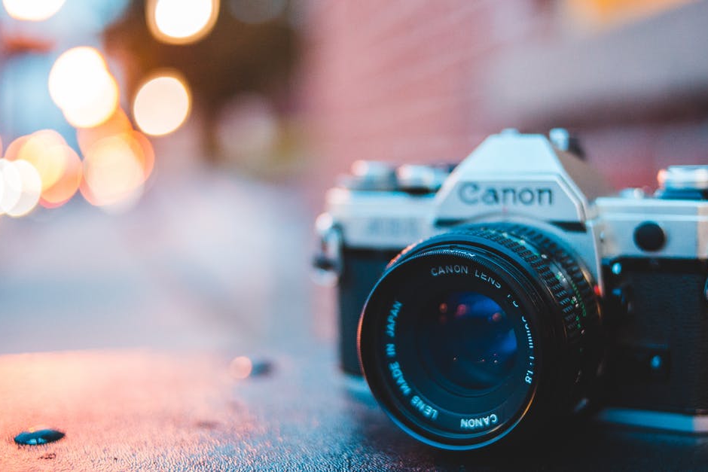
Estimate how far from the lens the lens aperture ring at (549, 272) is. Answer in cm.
Roughly 32.8cm.
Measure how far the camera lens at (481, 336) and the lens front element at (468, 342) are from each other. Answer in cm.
Just about 0.5cm.
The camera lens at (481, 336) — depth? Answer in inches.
Maybe 13.5in.
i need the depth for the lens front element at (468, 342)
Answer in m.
About 0.347m.
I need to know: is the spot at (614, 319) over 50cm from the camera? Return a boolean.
False
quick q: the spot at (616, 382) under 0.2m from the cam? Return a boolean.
False
